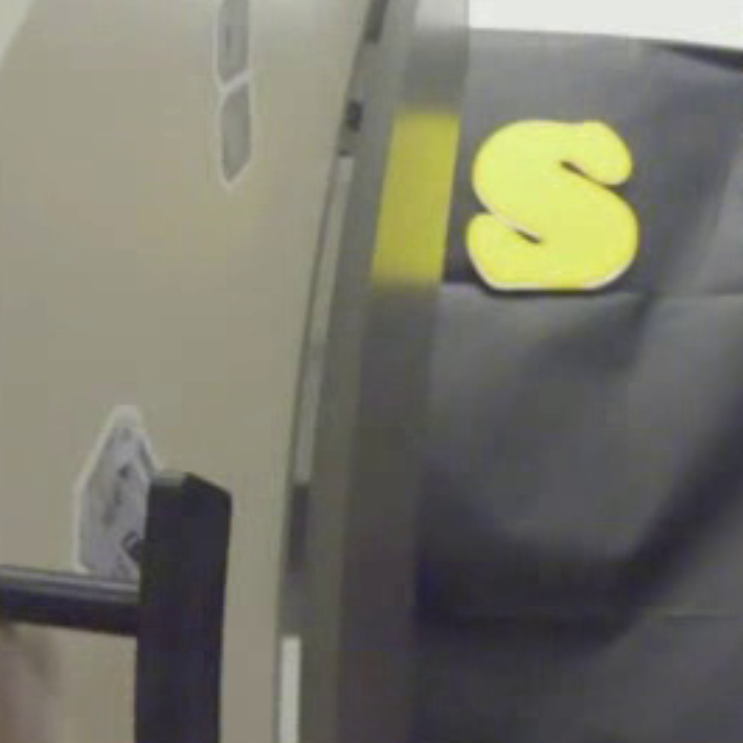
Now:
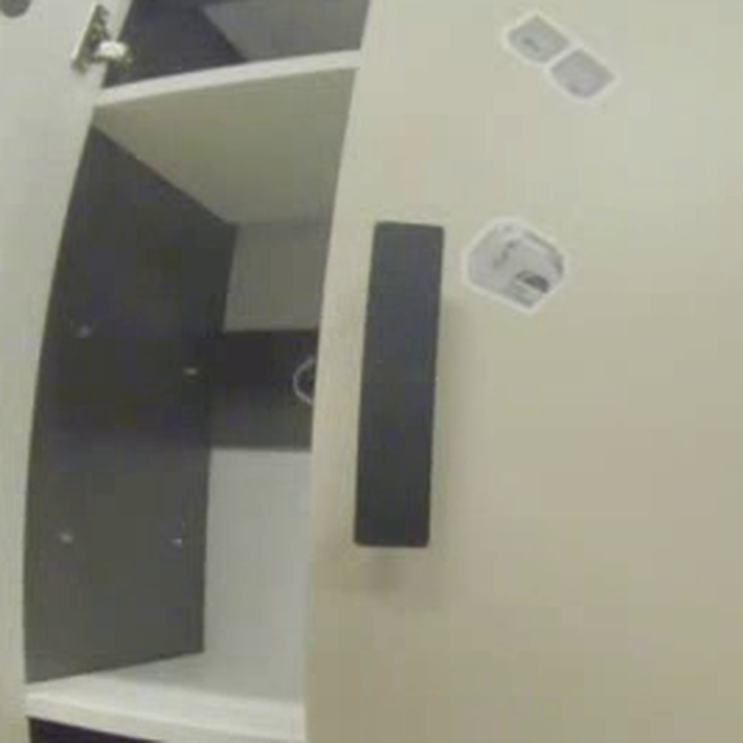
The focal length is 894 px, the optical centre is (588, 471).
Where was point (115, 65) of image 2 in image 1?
out of view
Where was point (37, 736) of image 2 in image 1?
out of view
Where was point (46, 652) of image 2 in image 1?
out of view
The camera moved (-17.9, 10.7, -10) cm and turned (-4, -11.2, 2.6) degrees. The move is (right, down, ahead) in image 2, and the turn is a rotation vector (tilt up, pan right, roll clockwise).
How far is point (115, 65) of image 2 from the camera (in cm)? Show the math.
Match in image 1: out of view, so can't triangulate
Estimated depth ≈ 51.4 cm
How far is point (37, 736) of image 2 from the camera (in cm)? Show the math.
Match in image 1: out of view, so can't triangulate
Estimated depth ≈ 50.2 cm
